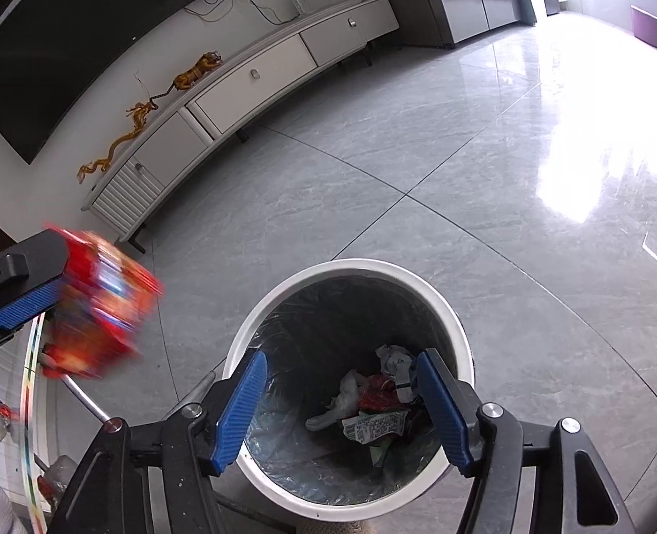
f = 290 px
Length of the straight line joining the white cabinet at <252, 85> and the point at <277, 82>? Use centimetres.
12.3 cm
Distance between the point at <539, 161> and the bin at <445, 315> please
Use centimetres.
64.6 cm
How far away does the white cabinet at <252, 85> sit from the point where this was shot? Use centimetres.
108.7 cm
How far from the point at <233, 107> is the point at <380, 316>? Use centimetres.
119.5 cm
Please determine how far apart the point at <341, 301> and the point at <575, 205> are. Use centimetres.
59.2 cm
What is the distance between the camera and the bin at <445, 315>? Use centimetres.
23.1 cm
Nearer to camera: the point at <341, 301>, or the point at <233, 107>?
the point at <341, 301>
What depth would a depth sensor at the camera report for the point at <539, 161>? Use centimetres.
56.7 cm
